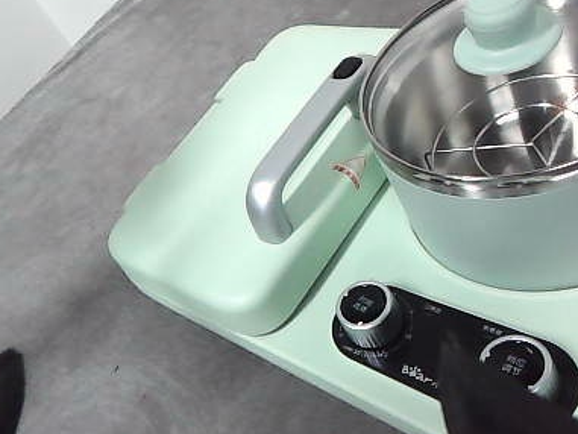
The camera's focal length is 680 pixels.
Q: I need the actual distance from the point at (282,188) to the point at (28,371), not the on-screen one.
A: I get 30.4 centimeters.
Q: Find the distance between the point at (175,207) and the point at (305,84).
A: I get 13.3 centimeters.
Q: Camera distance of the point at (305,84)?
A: Estimated at 50.7 centimeters.
